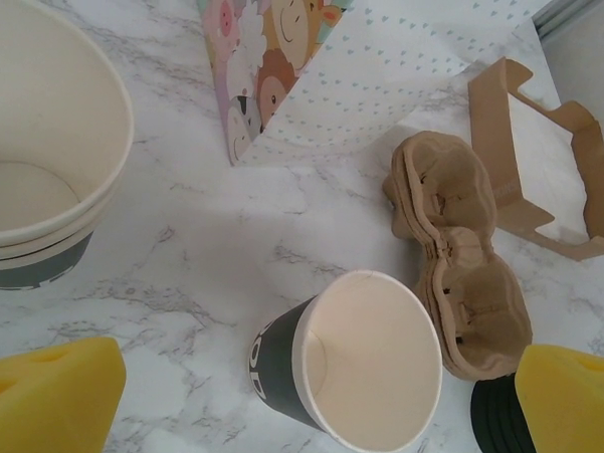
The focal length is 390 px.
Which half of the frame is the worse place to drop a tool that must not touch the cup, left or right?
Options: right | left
left

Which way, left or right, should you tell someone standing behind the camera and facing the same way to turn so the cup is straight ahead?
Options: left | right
left

